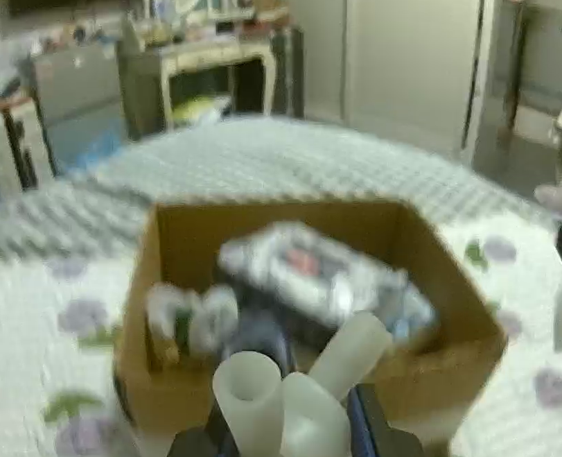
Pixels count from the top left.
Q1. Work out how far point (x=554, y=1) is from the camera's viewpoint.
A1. 257.2 cm.

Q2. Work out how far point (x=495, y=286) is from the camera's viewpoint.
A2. 41.1 cm.

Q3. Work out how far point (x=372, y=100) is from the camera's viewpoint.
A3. 248.6 cm.

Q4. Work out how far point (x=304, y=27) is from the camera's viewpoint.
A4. 257.7 cm.

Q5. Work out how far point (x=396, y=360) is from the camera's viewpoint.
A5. 29.0 cm.

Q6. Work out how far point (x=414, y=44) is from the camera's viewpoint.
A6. 214.9 cm.

